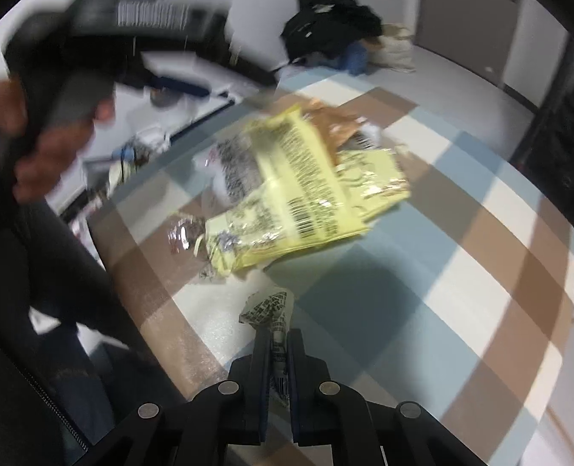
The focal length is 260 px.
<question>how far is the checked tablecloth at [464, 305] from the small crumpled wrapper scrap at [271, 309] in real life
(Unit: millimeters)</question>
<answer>136 mm</answer>
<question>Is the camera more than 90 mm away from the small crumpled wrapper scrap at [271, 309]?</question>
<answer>Yes</answer>
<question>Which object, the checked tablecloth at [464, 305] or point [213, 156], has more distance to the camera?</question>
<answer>Point [213, 156]</answer>
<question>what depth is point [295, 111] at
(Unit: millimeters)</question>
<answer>200 mm</answer>
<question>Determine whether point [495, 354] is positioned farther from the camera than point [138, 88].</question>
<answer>No</answer>
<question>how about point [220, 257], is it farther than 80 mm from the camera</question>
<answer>Yes</answer>
